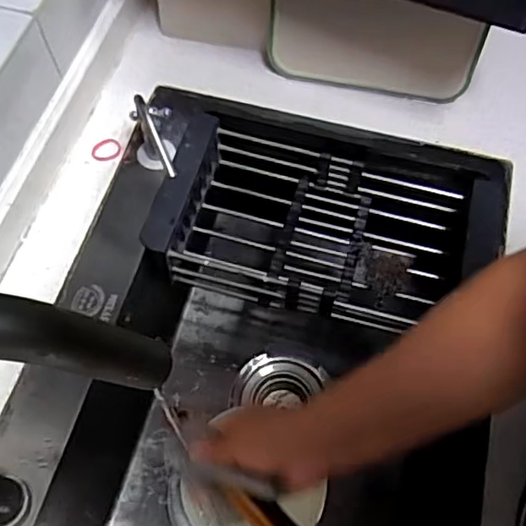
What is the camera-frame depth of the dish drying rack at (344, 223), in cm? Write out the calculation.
Opposite edges: (162, 181), (499, 250)
Actual size across the line of sight ≈ 40.6 cm
Size in pixels = √((499 - 162)² + (250 - 181)²) = 344 px
Focal length ≈ 590 px
Distance = focal length × actual size / size in pixels = 590 × 40.6 / 344 = 69.6 cm
